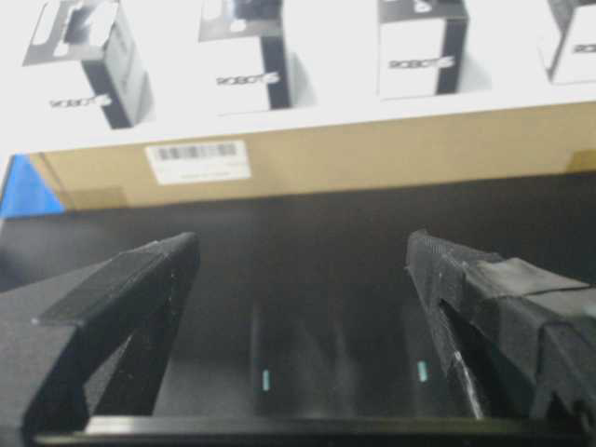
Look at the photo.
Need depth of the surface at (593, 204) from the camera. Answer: 44.8 cm.
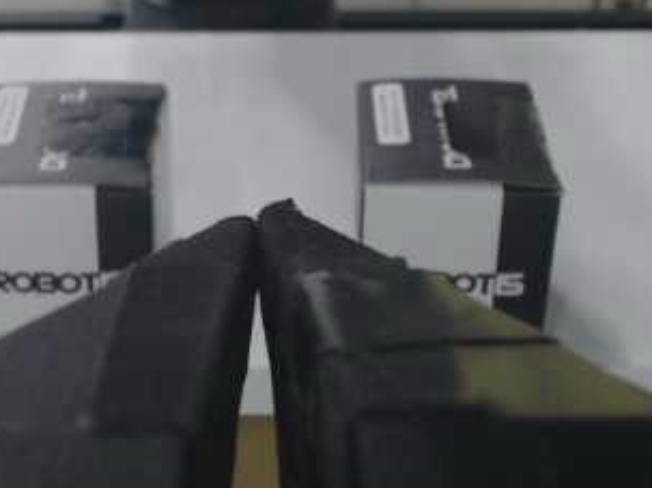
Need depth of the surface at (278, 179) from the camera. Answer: 46.2 cm.
